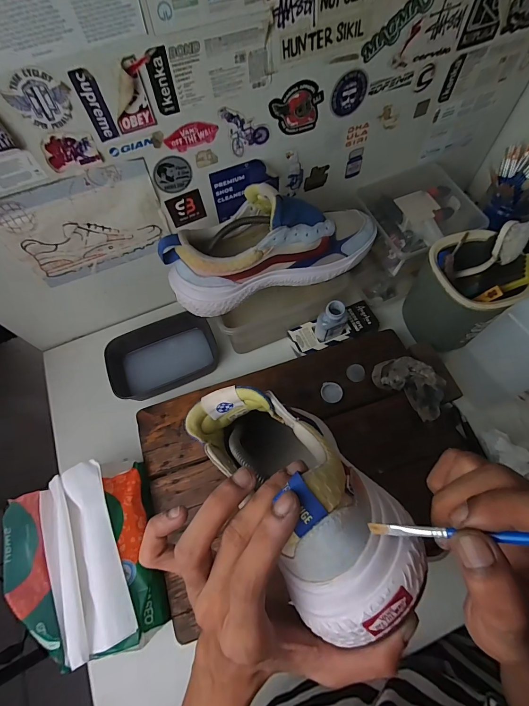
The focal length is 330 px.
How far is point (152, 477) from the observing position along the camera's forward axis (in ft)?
1.495

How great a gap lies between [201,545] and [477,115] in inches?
28.30

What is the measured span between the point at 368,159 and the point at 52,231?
463 mm

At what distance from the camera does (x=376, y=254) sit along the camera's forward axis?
22.86 inches

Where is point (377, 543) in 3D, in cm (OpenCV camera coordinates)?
(6.6, 11.1, 19.4)

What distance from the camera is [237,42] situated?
332 millimetres

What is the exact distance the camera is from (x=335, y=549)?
0.182 m

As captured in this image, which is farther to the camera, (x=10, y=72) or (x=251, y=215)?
(x=251, y=215)

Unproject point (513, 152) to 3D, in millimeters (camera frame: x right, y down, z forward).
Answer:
(412, -331, 552)

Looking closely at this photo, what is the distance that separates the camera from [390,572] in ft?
0.614

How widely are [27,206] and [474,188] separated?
0.797 meters

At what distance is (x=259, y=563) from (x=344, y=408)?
332 millimetres

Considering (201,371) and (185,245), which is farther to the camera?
(201,371)

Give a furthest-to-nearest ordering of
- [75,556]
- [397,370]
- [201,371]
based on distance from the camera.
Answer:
[201,371] > [397,370] > [75,556]

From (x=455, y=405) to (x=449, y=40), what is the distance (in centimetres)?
48.2

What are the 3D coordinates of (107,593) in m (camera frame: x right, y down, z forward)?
(-0.162, 0.249, 0.345)

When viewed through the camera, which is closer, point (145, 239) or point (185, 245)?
point (185, 245)

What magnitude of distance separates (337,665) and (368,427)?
0.967ft

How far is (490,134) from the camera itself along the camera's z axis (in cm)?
59.8

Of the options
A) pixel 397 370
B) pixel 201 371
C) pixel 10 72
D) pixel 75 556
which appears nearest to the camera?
pixel 10 72

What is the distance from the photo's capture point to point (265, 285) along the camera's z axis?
468 mm

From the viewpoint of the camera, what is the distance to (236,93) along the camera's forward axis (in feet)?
1.214

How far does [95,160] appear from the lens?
37.0cm
